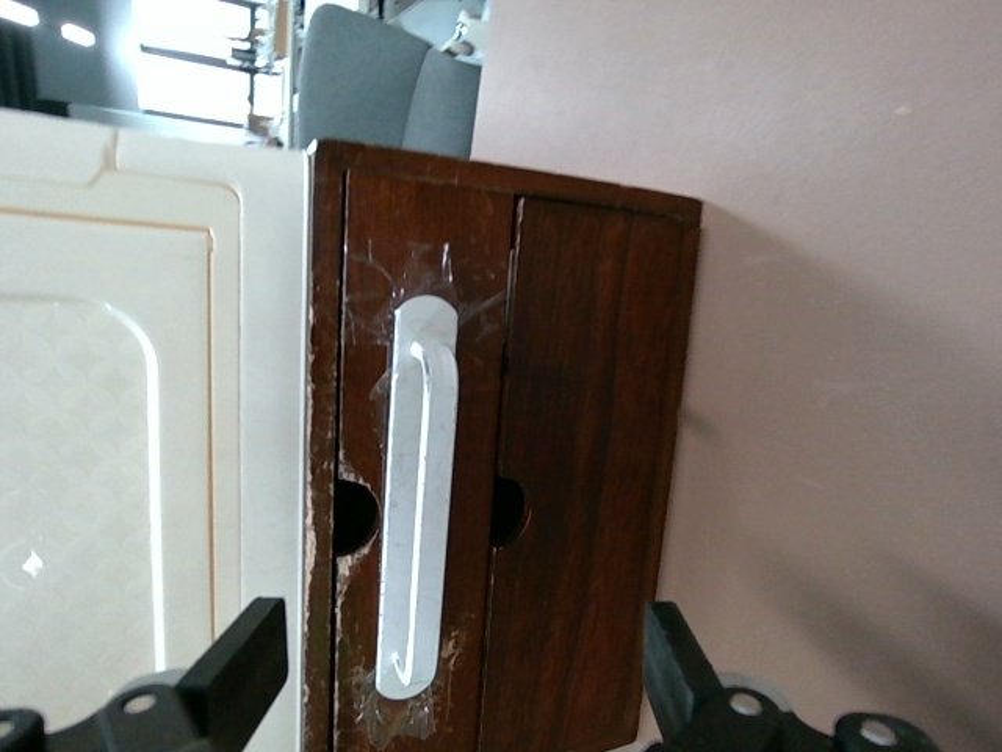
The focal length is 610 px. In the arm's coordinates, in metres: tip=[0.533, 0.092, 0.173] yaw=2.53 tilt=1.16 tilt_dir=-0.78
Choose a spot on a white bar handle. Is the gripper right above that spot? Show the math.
White bar handle: at (417, 502)
Where the gripper would land: (898, 511)
Offset right in the picture ≈ -0.110 m
Offset up in the picture ≈ -0.001 m
Picture right, in the arm's axes = (cos(yaw), sin(yaw)) = (cos(2.53), sin(2.53)) = (-0.819, 0.574)
Picture up, in the arm's axes = (-sin(yaw), cos(yaw)) = (-0.574, -0.819)
Move = offset right × picture right + offset up × picture up = -0.110 × (-0.819, 0.574) + (-0.001) × (-0.574, -0.819) = (0.091, -0.062) m
New position = tip + move = (0.533, 0.092) + (0.091, -0.062) = (0.624, 0.030) m
Distance to move = √(0.091² + (-0.062)²) = 0.110 m
Lined up (within 0.02 m)? 0.110 ≥ 0.02, so no
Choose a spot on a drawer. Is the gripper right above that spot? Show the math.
Drawer: at (501, 455)
Where the gripper would land: (898, 511)
Offset right in the picture ≈ -0.138 m
Offset up in the picture ≈ 0.013 m
Picture right, in the arm's axes = (cos(yaw), sin(yaw)) = (cos(2.53), sin(2.53)) = (-0.819, 0.574)
Picture up, in the arm's axes = (-sin(yaw), cos(yaw)) = (-0.574, -0.819)
Move = offset right × picture right + offset up × picture up = -0.138 × (-0.819, 0.574) + 0.013 × (-0.574, -0.819) = (0.106, -0.090) m
New position = tip + move = (0.533, 0.092) + (0.106, -0.090) = (0.639, 0.002) m
Distance to move = √(0.106² + (-0.090)²) = 0.139 m
Lined up (within 0.02 m)? 0.139 ≥ 0.02, so no
